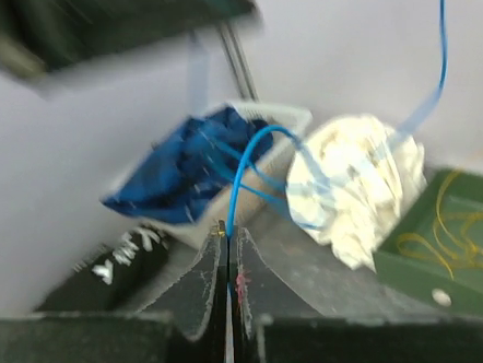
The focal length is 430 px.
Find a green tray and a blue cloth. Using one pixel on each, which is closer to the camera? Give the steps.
Green tray: pixel (476, 292), depth ≈ 46.1 cm
Blue cloth: pixel (180, 176), depth ≈ 63.7 cm
Comparison: 46.1 < 63.7
Closer: green tray
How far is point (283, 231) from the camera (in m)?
0.724
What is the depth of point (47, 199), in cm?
74.6
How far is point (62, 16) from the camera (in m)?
0.155
